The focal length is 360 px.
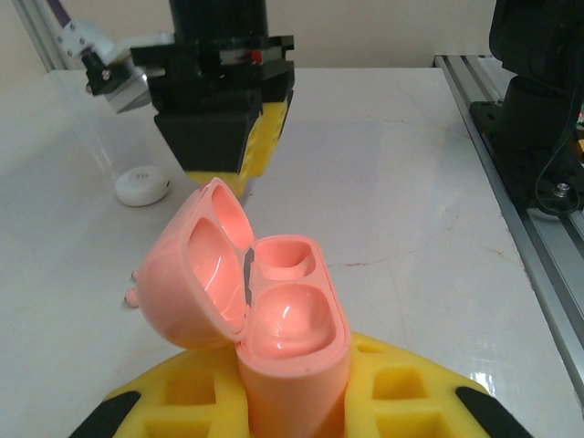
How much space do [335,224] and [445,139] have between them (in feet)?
0.621

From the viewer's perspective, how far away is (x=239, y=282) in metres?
0.077

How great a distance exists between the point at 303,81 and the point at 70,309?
0.443 metres

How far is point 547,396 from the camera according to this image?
18.7cm

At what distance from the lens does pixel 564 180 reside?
30.9cm

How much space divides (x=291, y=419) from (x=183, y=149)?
18.1 centimetres

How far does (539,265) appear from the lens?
0.834 feet

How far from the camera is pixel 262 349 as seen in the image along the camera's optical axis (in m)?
0.066

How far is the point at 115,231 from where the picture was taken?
30.8 cm

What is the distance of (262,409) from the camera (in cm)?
6.4

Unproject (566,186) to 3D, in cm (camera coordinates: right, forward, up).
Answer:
(23.0, 29.8, 2.7)

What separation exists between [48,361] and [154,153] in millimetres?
249

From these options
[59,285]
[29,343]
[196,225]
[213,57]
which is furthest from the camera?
[59,285]

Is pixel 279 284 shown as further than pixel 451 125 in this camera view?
No

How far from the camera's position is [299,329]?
73 millimetres

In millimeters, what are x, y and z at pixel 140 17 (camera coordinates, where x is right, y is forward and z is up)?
(-275, 645, 364)

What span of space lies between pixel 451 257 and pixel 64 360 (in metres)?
0.267

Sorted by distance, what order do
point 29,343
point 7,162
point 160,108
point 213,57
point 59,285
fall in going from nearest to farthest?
point 213,57 → point 160,108 → point 29,343 → point 59,285 → point 7,162

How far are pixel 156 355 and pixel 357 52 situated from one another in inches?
23.09

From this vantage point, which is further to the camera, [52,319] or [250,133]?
[52,319]

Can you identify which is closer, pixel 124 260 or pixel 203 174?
pixel 203 174

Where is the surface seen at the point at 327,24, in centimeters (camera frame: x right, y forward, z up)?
(5.8, 60.4, 32.9)

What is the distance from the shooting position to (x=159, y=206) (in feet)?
1.087
